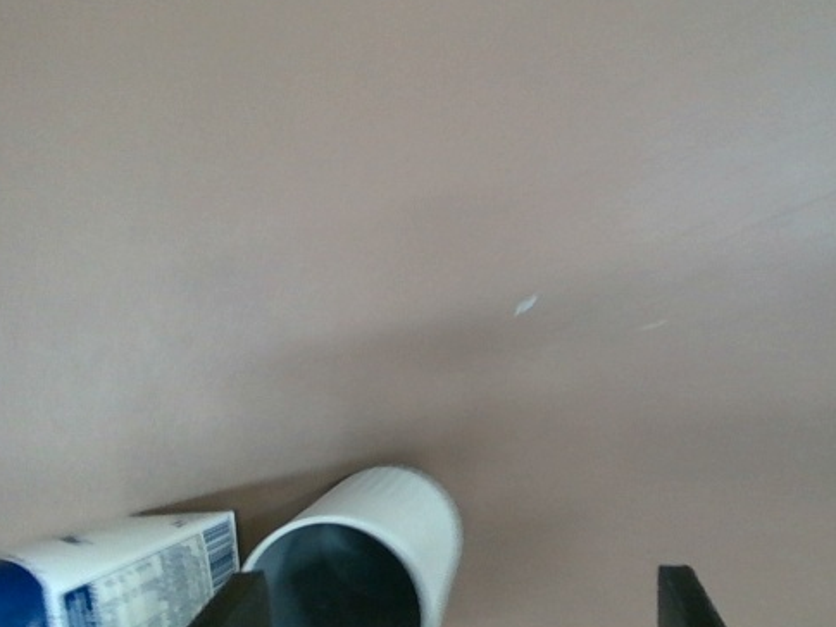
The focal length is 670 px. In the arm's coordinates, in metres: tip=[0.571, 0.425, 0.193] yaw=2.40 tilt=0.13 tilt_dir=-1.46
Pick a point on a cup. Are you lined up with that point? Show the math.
Cup: pixel (361, 567)
Going straight down, the gripper lands at: (521, 439)
Error right in the image ≈ -0.081 m
Error up in the image ≈ -0.062 m
Image right, in the arm's axes = (cos(yaw), sin(yaw)) = (cos(2.40), sin(2.40)) = (-0.737, 0.675)
Image up, in the arm's axes = (-sin(yaw), cos(yaw)) = (-0.675, -0.737)
Move = error right · image right + error up · image up = -0.081 · (-0.737, 0.675) + (-0.062) · (-0.675, -0.737) = (0.102, -0.009) m
Goal = tip + move = (0.571, 0.425) + (0.102, -0.009) = (0.673, 0.416) m
Distance to move = √(0.102² + (-0.009)²) = 0.102 m
Lined up (within 0.02 m)? 0.102 ≥ 0.02, so no
